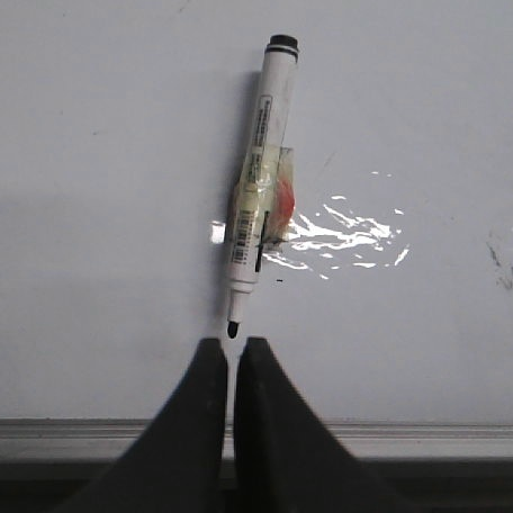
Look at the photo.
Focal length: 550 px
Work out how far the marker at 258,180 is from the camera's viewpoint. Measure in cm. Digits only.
24.4

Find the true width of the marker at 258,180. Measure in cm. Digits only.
1.7

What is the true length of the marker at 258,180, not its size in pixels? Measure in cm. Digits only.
13.6

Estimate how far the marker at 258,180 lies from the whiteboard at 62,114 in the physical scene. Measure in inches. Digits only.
3.8

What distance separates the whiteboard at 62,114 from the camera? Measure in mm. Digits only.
257

